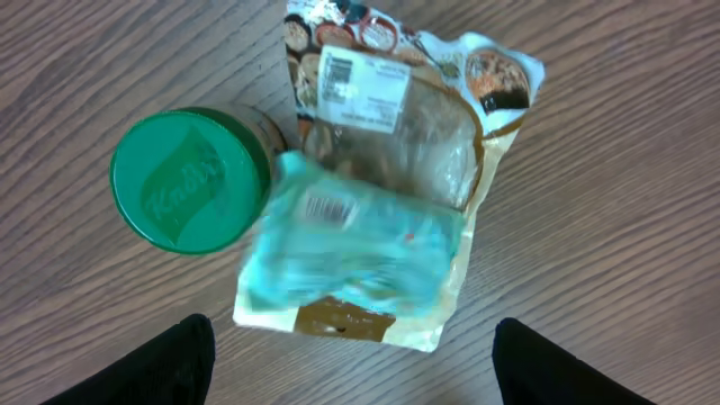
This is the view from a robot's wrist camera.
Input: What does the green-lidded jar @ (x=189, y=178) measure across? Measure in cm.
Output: 7 centimetres
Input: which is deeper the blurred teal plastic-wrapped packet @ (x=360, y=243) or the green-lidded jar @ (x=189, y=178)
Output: The blurred teal plastic-wrapped packet
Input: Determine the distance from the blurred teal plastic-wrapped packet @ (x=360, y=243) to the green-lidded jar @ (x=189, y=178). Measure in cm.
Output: 9 centimetres
